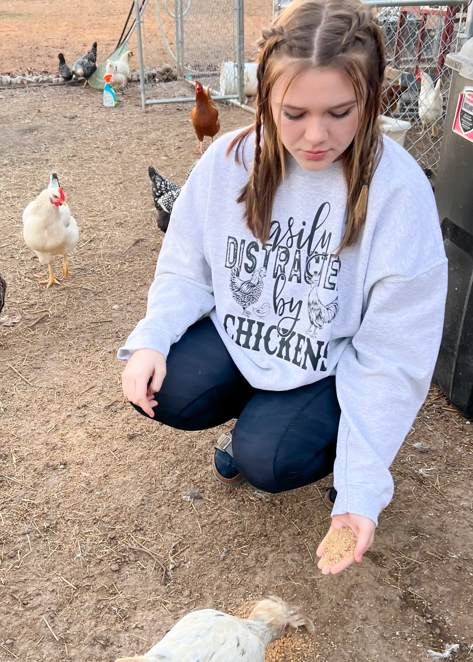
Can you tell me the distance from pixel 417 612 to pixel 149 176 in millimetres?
3639

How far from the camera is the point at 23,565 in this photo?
66.5 inches

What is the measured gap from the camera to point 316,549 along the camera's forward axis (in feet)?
5.60

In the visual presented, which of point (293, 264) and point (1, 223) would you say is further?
point (1, 223)

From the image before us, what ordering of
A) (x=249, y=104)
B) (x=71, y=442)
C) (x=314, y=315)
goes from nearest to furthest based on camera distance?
(x=314, y=315)
(x=71, y=442)
(x=249, y=104)

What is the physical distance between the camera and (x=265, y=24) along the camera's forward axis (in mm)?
10656

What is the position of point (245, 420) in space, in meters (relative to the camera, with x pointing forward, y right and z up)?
(1.55, 0.02, -0.25)

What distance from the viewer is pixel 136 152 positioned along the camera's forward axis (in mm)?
5302

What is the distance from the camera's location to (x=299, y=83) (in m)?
1.13

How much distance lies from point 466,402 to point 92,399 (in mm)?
1525

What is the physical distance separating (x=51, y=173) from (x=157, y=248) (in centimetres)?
146

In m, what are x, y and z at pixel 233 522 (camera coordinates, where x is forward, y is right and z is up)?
(1.81, -0.01, -0.62)

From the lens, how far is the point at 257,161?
142cm

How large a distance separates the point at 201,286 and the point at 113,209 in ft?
9.31

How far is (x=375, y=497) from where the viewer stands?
1201 millimetres

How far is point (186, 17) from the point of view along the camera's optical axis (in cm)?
715

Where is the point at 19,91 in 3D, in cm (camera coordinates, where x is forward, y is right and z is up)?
(748, -291, 322)

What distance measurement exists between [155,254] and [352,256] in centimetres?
240

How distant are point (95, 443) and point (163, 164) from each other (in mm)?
3441

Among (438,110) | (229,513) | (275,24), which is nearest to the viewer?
(275,24)

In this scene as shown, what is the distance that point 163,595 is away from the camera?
5.23 ft

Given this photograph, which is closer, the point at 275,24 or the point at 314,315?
the point at 275,24
